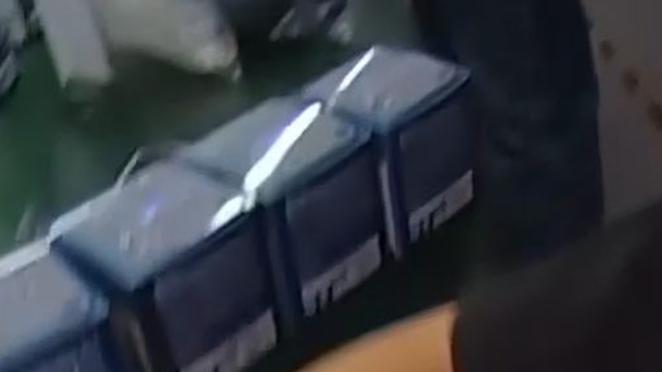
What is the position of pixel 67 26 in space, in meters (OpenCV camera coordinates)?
(-0.209, -0.126, 0.793)

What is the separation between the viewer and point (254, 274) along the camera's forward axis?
1.670 feet

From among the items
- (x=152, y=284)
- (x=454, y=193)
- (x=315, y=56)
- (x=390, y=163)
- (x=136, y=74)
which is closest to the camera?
(x=152, y=284)

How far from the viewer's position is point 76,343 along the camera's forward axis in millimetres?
430

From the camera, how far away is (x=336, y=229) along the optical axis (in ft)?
1.786

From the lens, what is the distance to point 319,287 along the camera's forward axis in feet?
1.806

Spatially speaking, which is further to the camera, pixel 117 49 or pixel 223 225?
pixel 117 49

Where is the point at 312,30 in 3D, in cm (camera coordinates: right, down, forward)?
(-1.7, -14.1, 89.4)

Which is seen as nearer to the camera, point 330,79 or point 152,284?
point 152,284

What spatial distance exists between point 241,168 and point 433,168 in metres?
0.114

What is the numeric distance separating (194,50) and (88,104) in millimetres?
99

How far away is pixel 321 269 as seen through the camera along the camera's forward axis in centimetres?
54.7

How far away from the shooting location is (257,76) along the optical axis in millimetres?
885

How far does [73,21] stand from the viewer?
0.789m

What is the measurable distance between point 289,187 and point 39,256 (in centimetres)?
12.7

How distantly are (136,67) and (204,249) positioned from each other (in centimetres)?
37.7

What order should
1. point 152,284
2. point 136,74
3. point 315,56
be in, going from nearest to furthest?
point 152,284 → point 136,74 → point 315,56

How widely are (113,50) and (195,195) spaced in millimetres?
342

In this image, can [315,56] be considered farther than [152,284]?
Yes

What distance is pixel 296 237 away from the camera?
1.720ft

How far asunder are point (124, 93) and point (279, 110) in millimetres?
293

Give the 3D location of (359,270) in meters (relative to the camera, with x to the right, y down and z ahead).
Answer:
(0.016, 0.049, 0.568)

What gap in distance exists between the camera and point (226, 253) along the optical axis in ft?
1.596
